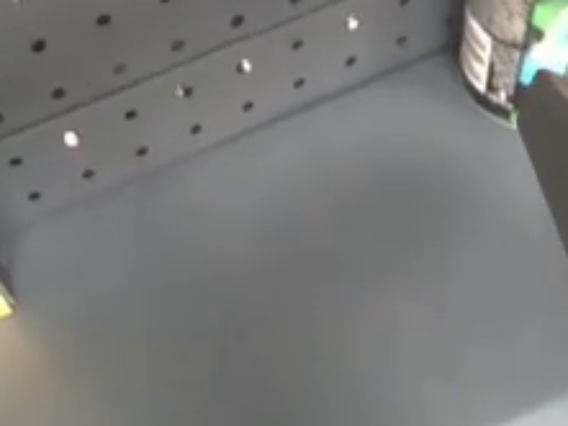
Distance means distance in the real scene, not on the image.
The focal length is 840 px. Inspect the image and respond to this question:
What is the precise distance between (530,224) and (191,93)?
14.0 cm

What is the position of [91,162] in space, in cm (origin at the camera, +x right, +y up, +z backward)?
(-8.0, 2.1, -34.5)

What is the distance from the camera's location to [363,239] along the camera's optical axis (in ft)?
1.136

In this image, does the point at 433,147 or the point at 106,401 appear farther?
the point at 433,147

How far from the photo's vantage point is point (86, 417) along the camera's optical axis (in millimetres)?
309

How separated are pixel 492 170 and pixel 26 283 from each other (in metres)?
0.193

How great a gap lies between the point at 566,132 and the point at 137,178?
0.263m

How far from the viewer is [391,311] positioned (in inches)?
13.02

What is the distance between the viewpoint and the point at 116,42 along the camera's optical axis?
303 mm

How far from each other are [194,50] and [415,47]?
0.108m

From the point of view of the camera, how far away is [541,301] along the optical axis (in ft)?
1.093

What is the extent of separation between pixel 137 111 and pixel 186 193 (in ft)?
0.142

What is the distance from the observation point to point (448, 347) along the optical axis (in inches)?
12.74

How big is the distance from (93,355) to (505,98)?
0.621ft

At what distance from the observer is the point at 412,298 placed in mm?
333

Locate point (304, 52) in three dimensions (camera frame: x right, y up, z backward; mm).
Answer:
(7, 66, -351)

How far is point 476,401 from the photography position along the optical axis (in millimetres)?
313

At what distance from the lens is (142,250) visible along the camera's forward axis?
34.5 cm

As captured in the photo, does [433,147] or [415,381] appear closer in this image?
[415,381]

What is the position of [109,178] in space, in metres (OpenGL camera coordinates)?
(-0.075, 0.015, -0.356)
